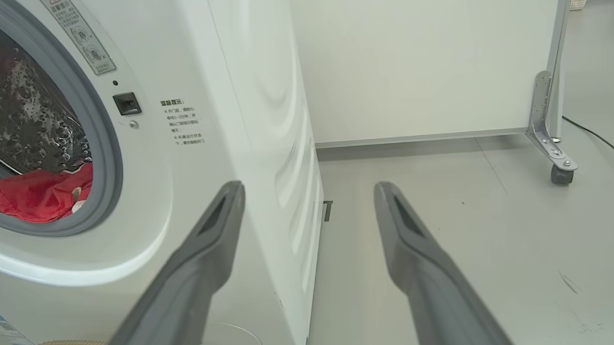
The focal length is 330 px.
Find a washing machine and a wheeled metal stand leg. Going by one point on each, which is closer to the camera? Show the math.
Washing machine: at (78, 40), depth ≈ 27.4 cm
Wheeled metal stand leg: at (565, 167), depth ≈ 70.7 cm
Comparison: 27.4 < 70.7
Answer: washing machine
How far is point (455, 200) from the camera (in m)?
0.756
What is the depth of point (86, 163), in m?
0.531
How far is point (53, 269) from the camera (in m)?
0.448
